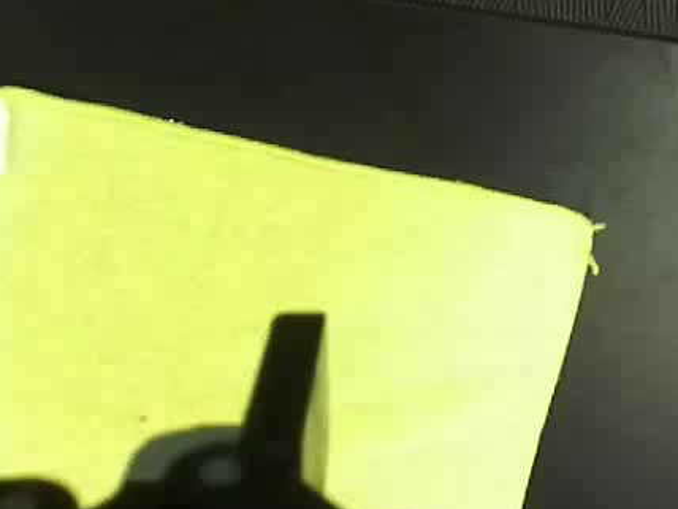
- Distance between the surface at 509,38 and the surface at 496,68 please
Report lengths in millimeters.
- 17 millimeters
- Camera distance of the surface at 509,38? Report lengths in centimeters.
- 59.0 centimeters
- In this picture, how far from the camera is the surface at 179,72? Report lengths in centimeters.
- 57.7 centimeters
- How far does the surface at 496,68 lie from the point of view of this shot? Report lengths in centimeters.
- 59.4 centimeters
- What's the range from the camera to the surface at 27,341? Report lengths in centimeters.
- 61.4 centimeters
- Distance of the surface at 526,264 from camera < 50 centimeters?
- no
